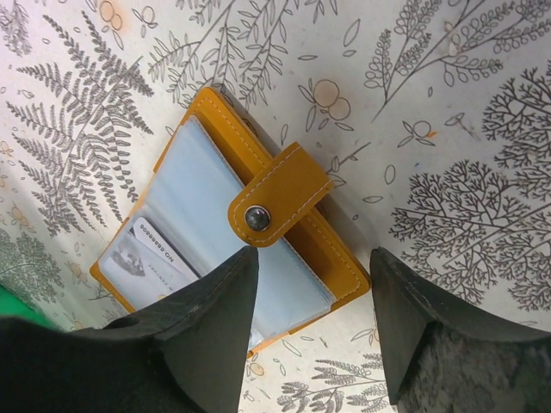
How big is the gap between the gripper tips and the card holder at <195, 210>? Measured from the fingertips, the card holder at <195, 210> is 2.3 inches away.
